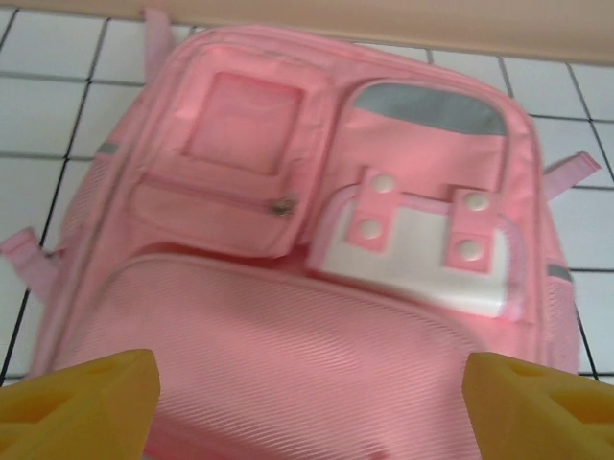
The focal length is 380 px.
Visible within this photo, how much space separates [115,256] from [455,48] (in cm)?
49.4

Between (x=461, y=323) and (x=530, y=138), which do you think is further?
(x=530, y=138)

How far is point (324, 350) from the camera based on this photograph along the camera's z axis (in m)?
0.20

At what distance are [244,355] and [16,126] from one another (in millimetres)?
353

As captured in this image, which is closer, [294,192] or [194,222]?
[194,222]

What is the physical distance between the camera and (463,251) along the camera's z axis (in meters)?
0.22

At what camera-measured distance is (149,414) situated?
0.09 meters

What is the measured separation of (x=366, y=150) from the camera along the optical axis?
26.4cm

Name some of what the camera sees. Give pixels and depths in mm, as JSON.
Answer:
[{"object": "white snap-flap pocket", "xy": [413, 254], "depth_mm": 221}]

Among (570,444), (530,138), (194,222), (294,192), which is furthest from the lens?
(530,138)

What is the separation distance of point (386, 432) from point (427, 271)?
8.7 centimetres

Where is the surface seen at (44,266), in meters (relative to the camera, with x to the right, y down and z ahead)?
(-0.224, 0.030, 0.323)

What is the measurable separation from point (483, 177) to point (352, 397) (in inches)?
6.79

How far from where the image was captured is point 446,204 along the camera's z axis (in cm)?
23.7

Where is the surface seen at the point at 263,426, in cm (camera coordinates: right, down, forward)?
(-2.1, 9.6, 18.5)

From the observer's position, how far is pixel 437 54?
489 mm

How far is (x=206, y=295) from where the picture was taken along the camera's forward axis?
8.28 inches

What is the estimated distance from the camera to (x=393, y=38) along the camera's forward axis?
49.4cm
